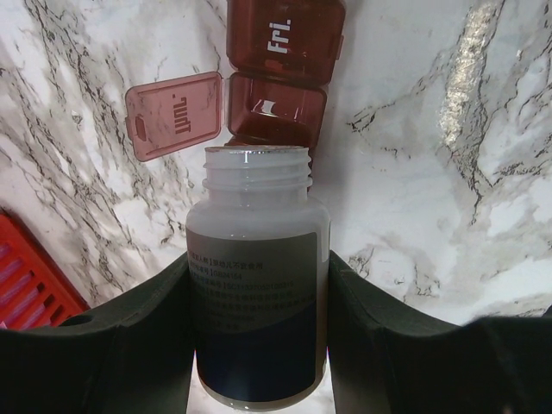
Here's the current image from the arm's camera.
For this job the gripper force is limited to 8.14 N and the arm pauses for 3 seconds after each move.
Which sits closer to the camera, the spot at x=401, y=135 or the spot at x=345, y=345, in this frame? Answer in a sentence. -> Of the spot at x=345, y=345 and the spot at x=401, y=135, the one nearer the lens is the spot at x=345, y=345.
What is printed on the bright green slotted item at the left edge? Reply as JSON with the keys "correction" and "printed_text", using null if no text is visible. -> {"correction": "The slotted item at the left edge is red, not bright green.", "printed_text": null}
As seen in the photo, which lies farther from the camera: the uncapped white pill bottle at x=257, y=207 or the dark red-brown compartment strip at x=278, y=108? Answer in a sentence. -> As for the uncapped white pill bottle at x=257, y=207 and the dark red-brown compartment strip at x=278, y=108, the farther away is the dark red-brown compartment strip.
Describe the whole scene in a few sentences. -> Two dark gripper fingers hold a whitish plastic bottle with no cap and a dark label. Behind it, a translucent red-brown pill organizer has one lid flipped open to the side. Everything is over a white surface with dark marble veins, and part of a red slotted item shows at the left edge.
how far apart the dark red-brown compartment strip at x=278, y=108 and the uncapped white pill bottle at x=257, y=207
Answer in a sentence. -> The segment joining the dark red-brown compartment strip at x=278, y=108 and the uncapped white pill bottle at x=257, y=207 has a length of 51 mm.
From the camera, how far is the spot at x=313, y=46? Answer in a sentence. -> The spot at x=313, y=46 appears at a camera distance of 114 mm.
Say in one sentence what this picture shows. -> A gripper holds an open plastic bottle above a marble-patterned surface, with a reddish pill organizer just beyond it.
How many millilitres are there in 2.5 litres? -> There are 2500 millilitres in 2.5 litres.
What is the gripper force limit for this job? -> The gripper force limit is 8.14 N.
